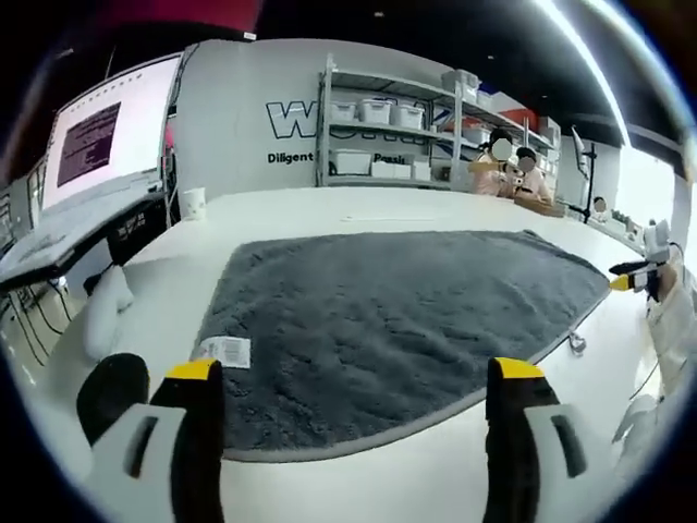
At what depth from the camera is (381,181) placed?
233.5 cm

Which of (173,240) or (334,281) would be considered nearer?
(334,281)

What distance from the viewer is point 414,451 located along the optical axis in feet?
0.310

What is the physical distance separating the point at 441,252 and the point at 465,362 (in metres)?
0.230

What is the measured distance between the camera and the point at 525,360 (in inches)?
5.73

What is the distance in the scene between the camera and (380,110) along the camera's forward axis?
188.0 centimetres

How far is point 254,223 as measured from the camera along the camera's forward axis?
1.576 ft

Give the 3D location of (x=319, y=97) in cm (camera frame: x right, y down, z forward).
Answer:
(-39.4, -192.8, 219.0)

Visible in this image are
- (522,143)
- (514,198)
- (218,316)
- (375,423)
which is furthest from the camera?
(522,143)

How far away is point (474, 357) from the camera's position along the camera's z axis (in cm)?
15.6

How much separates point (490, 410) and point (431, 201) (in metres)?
0.849

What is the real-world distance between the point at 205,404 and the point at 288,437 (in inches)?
2.40

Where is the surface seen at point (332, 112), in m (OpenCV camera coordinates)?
(-0.204, -1.481, 1.945)

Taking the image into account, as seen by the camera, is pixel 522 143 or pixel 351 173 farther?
pixel 522 143

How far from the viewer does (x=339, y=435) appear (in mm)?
104

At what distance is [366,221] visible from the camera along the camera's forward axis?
50.9cm

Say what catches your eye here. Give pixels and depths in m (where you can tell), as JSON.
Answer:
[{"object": "white counter", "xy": [359, 207]}, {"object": "grey towel", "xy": [403, 316], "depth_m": 0.208}, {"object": "small white tag", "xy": [224, 351], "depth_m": 0.150}]

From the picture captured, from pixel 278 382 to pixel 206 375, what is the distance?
65mm
